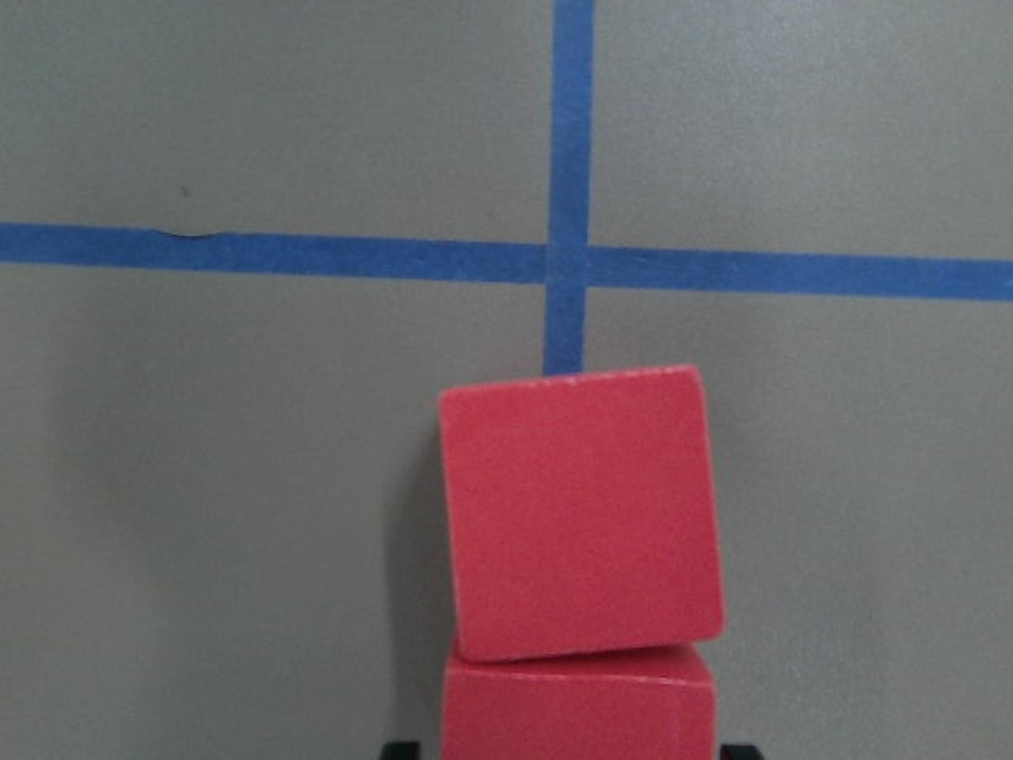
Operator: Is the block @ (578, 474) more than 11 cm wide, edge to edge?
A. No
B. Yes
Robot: A
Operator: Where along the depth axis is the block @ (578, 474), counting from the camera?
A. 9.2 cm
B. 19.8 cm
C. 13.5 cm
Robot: C
